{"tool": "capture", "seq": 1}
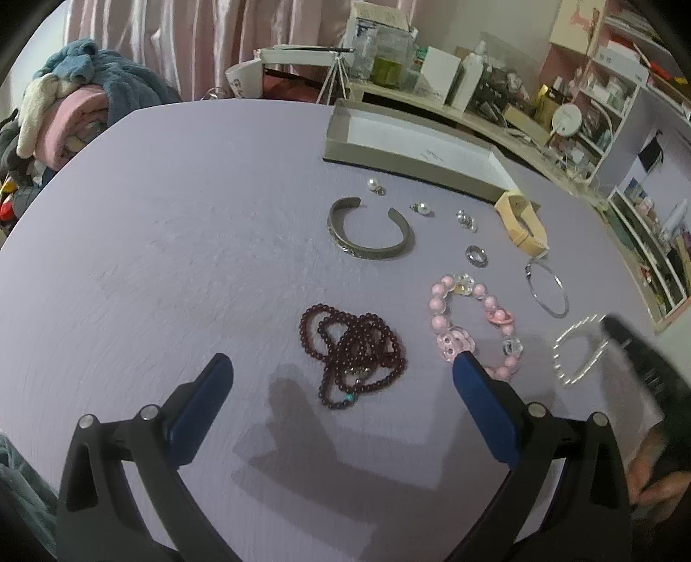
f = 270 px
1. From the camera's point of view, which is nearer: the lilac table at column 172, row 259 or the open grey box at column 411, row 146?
the lilac table
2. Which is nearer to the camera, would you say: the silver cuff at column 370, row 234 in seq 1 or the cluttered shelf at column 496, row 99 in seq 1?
the silver cuff
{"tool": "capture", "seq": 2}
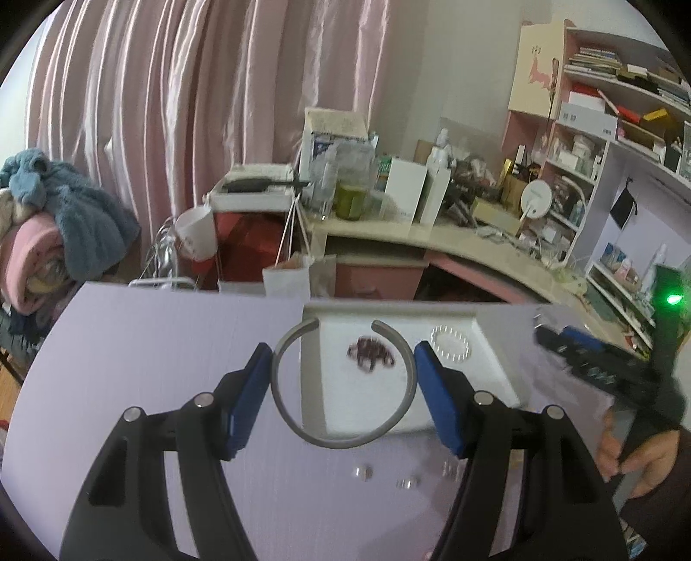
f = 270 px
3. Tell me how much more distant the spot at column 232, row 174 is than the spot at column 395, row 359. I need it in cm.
approx. 34.0 cm
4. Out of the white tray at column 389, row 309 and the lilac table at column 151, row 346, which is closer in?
the lilac table
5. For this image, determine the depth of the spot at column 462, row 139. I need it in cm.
approx. 93.7 cm
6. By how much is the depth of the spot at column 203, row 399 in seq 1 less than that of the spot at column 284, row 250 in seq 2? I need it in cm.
58.4 cm
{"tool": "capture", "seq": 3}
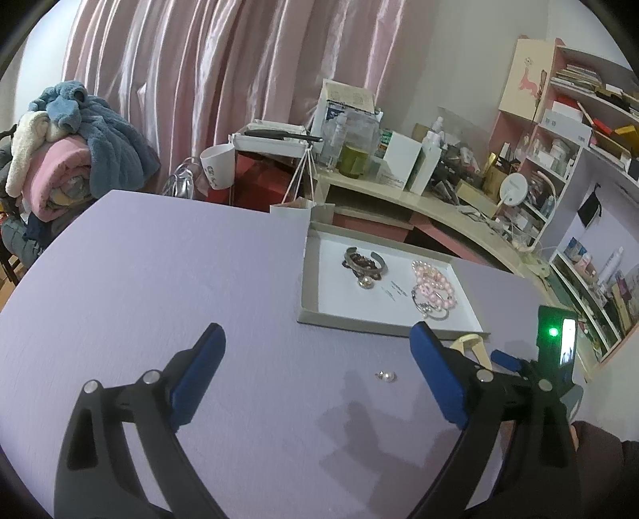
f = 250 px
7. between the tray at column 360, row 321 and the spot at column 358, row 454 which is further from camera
the tray at column 360, row 321
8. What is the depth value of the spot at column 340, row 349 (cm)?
approx. 26.2 cm
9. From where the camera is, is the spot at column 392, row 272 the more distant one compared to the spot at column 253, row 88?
no
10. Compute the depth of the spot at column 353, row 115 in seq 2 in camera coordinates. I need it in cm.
approx. 72.0 cm
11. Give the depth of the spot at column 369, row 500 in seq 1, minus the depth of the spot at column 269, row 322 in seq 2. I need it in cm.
-26.6 cm
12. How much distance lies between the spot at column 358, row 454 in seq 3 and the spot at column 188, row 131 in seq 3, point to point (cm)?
approx. 114.4 cm
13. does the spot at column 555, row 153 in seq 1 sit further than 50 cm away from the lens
yes
